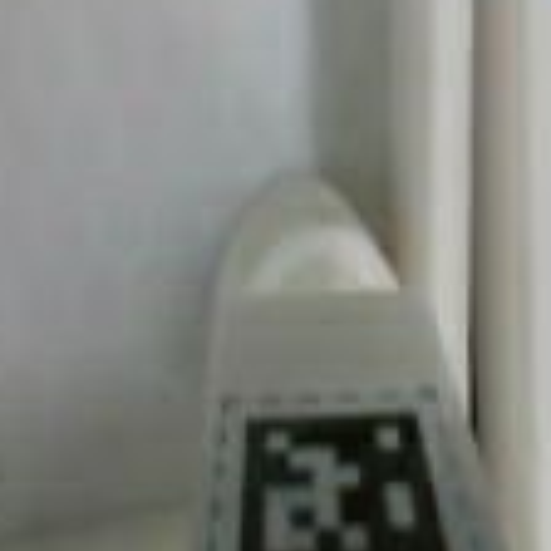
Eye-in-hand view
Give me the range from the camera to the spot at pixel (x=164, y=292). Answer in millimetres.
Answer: 147 mm
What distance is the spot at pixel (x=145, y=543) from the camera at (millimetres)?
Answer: 148 mm
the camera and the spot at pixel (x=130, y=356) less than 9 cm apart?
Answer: no
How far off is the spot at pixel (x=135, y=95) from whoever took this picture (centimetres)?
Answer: 14.1 cm
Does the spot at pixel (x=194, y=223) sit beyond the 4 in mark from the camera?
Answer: yes
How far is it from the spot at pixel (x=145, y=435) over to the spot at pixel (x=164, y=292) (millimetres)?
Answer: 16 mm
